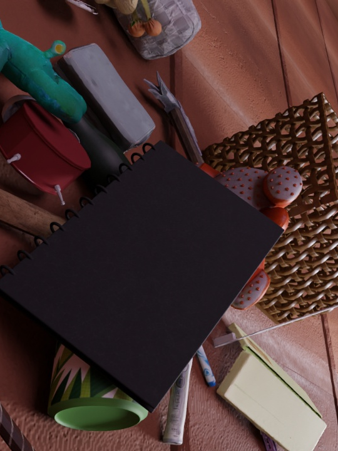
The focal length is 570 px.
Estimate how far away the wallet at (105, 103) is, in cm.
68.3
